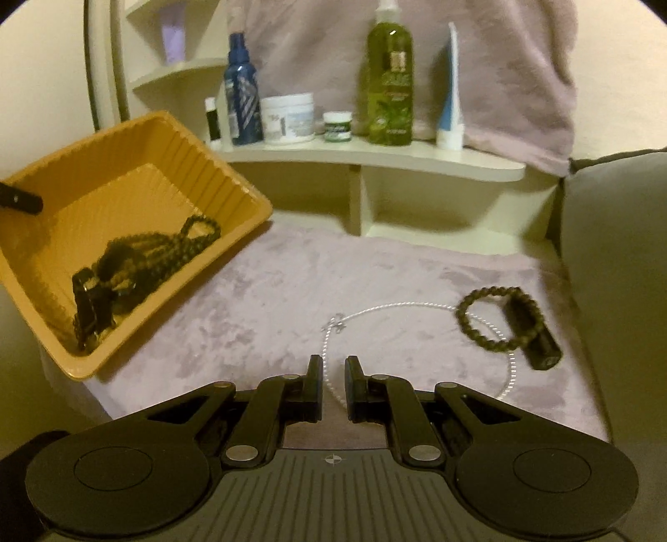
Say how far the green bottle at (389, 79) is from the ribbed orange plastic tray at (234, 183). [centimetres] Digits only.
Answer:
20.2
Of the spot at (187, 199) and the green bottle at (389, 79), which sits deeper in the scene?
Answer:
spot at (187, 199)
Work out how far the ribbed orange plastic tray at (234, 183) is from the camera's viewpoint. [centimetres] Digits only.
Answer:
32.7
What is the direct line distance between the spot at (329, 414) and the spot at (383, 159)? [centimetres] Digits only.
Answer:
22.0
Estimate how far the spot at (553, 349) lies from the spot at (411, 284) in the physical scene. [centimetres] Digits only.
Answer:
13.0
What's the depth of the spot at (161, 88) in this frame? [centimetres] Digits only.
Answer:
35.4
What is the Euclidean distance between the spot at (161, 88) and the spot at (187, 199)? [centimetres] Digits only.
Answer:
21.5
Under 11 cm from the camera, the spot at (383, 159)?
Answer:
No
